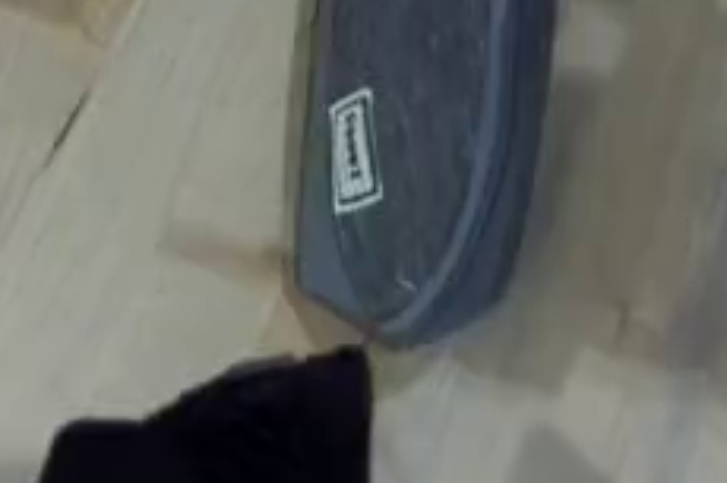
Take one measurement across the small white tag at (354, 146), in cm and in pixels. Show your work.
True size ~ 3.7 cm
Edges: (353, 96), (357, 210)
Size in the image = sqrt((357 - 353)**2 + (210 - 96)**2) = 114 px
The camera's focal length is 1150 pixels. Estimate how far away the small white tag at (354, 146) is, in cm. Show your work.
Depth = focal length * true size / size in the image = 1150 * 3.7 / 114 = 37.3 cm
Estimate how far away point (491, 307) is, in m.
0.406
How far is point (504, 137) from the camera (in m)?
0.333
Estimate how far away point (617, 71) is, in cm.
45.2
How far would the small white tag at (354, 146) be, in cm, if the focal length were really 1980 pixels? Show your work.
Depth = focal length * true size / size in the image = 1980 * 3.7 / 114 = 64.3 cm
